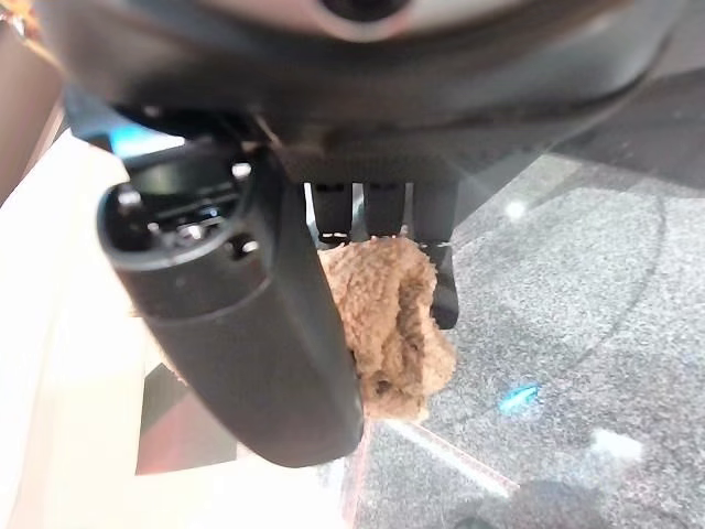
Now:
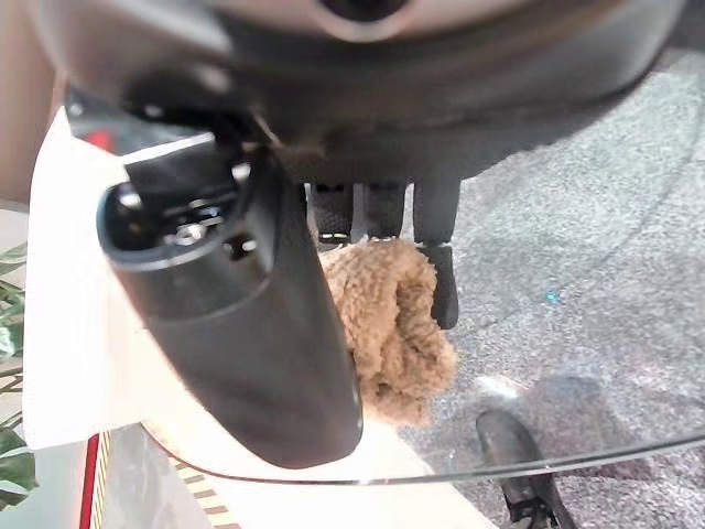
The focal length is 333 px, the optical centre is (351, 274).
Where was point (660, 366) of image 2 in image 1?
[640, 479]
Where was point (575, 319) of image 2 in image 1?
[553, 421]
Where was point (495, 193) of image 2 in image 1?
[472, 283]
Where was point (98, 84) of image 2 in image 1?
on the gripper
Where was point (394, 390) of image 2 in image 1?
moved
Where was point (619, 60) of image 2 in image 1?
on the gripper
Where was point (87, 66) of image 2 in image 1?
on the gripper
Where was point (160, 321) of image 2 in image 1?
on the gripper
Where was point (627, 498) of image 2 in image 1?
out of view
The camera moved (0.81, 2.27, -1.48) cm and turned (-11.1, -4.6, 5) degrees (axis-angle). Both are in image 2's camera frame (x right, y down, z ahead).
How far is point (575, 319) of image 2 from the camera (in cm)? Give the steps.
In image 1: (553, 421)
Lens distortion: small
Corrected for the turn = (553, 421) rotated by (11.1, 4.6, -5) degrees = (587, 336)
Shift in y = 336 - 319 = 17 px
Pixels from centre = 336 - 274 = 62 px
Depth = (focal length * move down - pixels from centre * move ahead) / shift = (333 * 2.27 - 62 * (-1.48)) / 17 = (755.91 - (-91.76)) / 17 = 847.67 / 17 = 49.9 cm
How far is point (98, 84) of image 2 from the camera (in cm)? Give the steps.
In image 1: it moves with the camera, so can't triangulate
Estimated depth: about 5.0 cm
